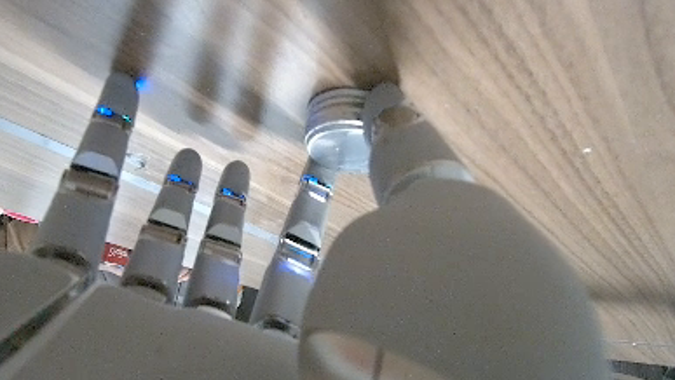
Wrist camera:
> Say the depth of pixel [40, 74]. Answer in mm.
Looks like 134 mm.
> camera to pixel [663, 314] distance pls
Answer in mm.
Its depth is about 338 mm.
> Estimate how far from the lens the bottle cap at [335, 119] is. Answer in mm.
Approximately 127 mm.
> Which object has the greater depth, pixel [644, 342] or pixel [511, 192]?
Pixel [644, 342] is further.
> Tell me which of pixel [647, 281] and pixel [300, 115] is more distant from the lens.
Probably pixel [647, 281].
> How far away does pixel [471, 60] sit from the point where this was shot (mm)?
It's roughly 115 mm from the lens.
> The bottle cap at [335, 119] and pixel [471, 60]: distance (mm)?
Just about 41 mm.
